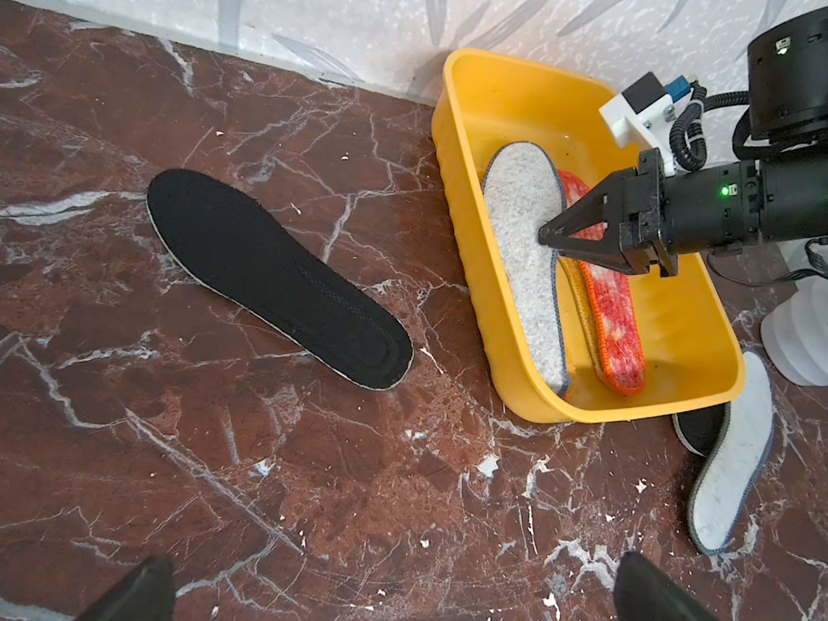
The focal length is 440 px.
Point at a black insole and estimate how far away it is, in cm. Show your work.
Location: (225, 238)
Edge pixels: (150, 184), (406, 370)
Span in pixels = sqrt((406 - 150)^2 + (370 - 184)^2) = 316 px
Actual span: about 23.7 cm
Distance = focal length * actual span / span in pixels = 440 * 23.7 / 316 = 33.0 cm
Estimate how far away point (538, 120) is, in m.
0.512
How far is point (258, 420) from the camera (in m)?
0.301
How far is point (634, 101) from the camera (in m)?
0.358
